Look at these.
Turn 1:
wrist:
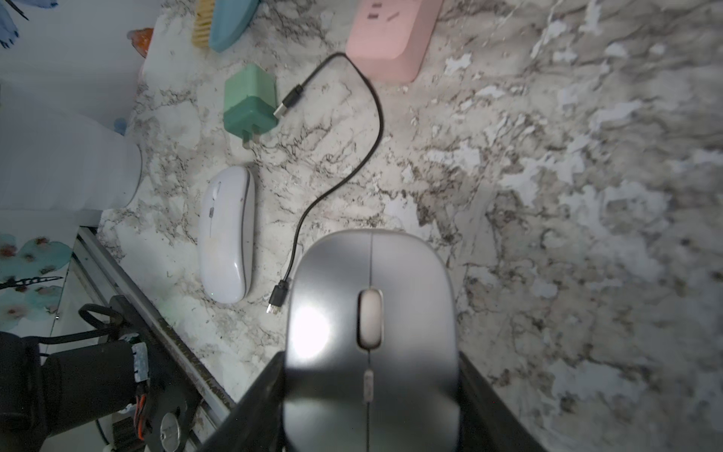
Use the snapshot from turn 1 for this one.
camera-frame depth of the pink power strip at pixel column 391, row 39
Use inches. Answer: 5.7
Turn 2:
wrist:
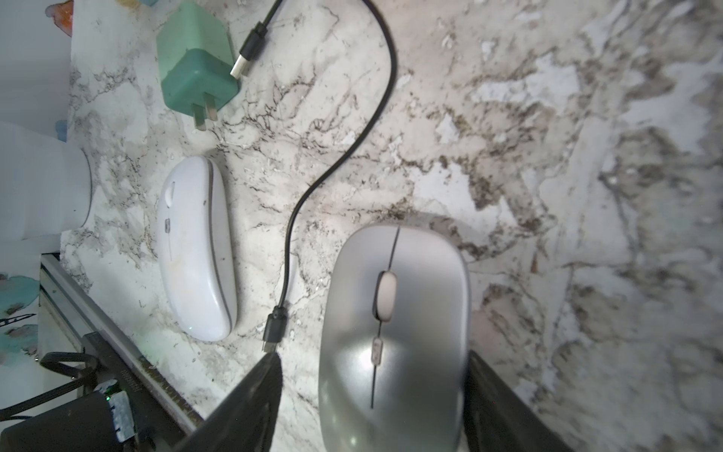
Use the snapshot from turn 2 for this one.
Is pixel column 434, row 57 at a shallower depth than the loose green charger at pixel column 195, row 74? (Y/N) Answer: Y
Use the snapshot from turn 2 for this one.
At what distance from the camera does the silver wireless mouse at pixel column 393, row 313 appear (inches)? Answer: 3.5
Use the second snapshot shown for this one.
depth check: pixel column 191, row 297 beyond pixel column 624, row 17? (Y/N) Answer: Y
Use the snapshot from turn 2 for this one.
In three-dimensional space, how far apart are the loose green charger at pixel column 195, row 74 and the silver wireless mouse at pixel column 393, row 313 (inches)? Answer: 6.2
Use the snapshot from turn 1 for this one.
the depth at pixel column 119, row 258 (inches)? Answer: 13.6
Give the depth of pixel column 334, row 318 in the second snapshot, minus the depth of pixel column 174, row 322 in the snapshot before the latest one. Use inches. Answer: -6.6
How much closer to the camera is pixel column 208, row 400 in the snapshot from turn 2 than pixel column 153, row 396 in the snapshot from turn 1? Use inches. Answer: 2.4
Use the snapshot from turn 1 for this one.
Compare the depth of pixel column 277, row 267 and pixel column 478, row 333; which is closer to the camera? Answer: pixel column 478, row 333
